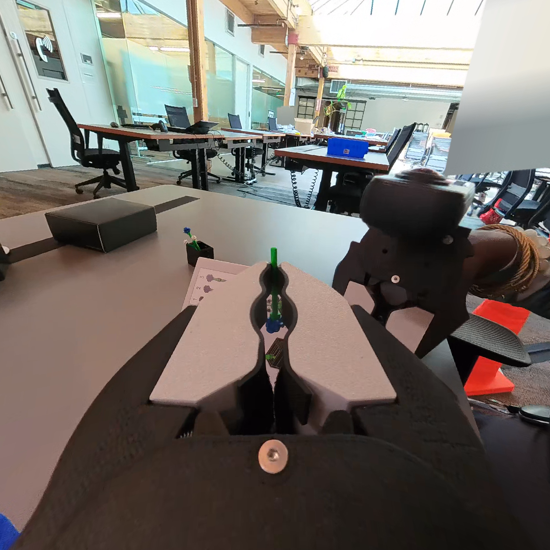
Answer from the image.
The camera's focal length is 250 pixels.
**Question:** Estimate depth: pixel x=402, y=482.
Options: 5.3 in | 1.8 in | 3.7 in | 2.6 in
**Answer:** 1.8 in

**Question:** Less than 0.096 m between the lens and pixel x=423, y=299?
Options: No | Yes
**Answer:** No

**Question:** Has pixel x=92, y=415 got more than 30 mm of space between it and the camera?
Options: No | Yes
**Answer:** Yes

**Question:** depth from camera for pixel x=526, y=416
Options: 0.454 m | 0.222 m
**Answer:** 0.222 m

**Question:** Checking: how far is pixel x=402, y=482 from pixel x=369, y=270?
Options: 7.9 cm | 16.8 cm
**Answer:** 16.8 cm

